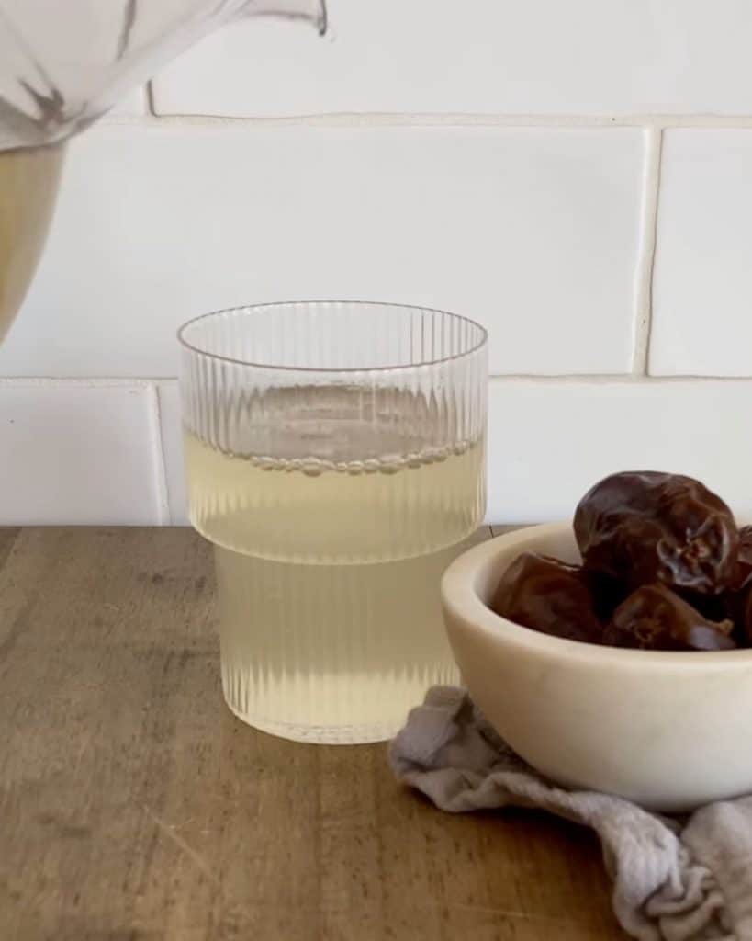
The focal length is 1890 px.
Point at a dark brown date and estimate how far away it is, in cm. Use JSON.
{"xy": [659, 533], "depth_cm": 42.8}
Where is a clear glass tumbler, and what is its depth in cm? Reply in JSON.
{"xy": [332, 502], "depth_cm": 45.8}
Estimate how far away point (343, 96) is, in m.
0.58
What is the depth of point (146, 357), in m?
0.61
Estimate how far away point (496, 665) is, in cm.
42.1
